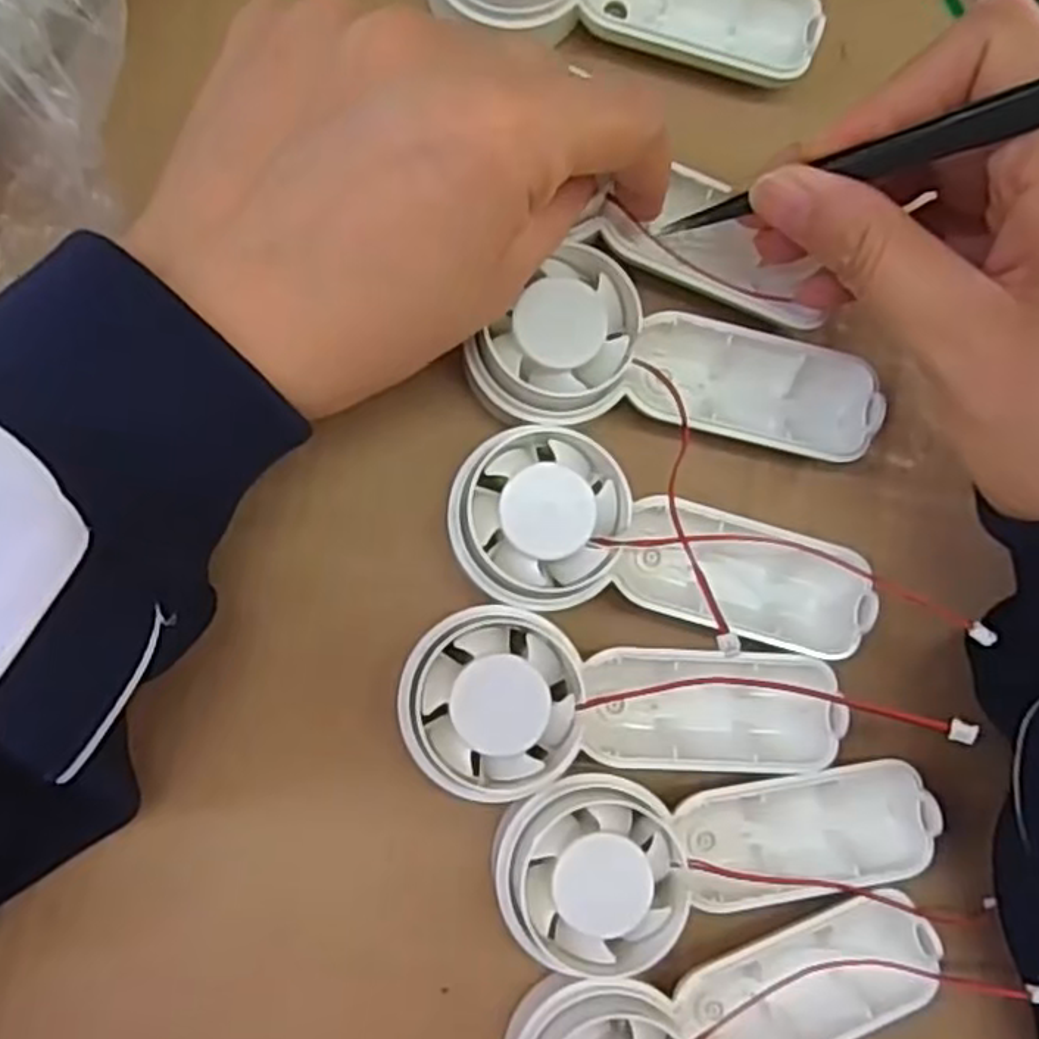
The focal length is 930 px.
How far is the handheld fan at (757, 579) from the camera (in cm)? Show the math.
Edges: (501, 430), (961, 624)
Physical size ≈ 13.1 cm
Size in the image = √((961 − 501)² + (624 − 430)²) = 499 px
Depth = focal length × physical size / size in the image = 930 × 13.1 / 499 = 24.4 cm
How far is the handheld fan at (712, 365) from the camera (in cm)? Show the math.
Edges: (463, 346), (886, 402)
Physical size ≈ 11.5 cm
Size in the image = √((886 − 463)² + (402 − 346)²) = 427 px
Depth = focal length × physical size / size in the image = 930 × 11.5 / 427 = 25.0 cm
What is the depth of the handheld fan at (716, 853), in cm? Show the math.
Edges: (492, 876), (934, 856)
Physical size ≈ 11.2 cm
Size in the image = √((934 − 492)² + (876 − 856)²) = 442 px
Depth = focal length × physical size / size in the image = 930 × 11.2 / 442 = 23.6 cm
